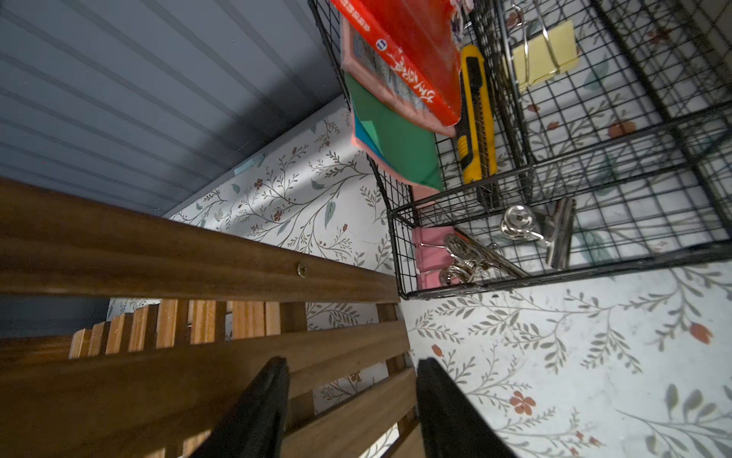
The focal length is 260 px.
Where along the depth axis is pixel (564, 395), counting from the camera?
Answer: I'd say 17.5 centimetres.
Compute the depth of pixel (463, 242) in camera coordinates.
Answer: I'd say 20.2 centimetres.
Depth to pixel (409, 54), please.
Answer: About 17.6 centimetres from the camera.
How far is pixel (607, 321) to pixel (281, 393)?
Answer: The distance is about 21.4 centimetres.
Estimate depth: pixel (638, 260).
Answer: About 17.1 centimetres.
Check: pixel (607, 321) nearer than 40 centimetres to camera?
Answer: yep
